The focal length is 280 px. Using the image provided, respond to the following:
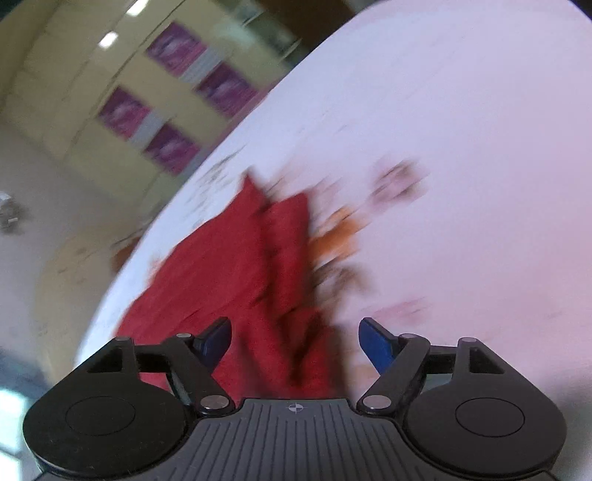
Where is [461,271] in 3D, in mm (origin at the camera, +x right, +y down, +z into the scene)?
(103, 8, 157)

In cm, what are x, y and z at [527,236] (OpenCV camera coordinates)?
(14.3, -1.4, 13.3)

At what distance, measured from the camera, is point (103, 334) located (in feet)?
2.154

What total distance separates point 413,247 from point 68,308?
1945mm

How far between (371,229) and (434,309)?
0.290 ft

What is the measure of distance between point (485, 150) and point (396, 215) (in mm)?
96

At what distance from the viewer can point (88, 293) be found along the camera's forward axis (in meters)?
1.529

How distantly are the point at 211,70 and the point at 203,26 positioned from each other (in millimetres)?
458

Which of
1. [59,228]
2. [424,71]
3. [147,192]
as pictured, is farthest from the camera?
[147,192]

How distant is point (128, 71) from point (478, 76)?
105.47 inches

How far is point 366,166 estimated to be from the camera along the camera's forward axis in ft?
0.861

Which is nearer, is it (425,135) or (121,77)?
(425,135)

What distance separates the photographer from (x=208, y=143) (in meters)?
2.399

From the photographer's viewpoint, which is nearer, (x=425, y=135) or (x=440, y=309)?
(x=440, y=309)

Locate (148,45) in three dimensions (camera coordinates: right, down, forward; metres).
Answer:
(-1.299, -1.832, 1.617)

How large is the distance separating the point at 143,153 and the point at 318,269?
269.8 cm

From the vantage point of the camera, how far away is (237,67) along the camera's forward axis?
2015 mm

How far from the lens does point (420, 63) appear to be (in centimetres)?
28.9

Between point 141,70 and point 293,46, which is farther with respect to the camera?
point 293,46

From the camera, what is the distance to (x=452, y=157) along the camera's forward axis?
0.650ft

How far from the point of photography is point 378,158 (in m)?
0.256

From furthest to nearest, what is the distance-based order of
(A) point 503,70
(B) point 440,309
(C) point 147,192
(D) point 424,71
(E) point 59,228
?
1. (C) point 147,192
2. (E) point 59,228
3. (D) point 424,71
4. (A) point 503,70
5. (B) point 440,309

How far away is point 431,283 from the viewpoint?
16.8 cm
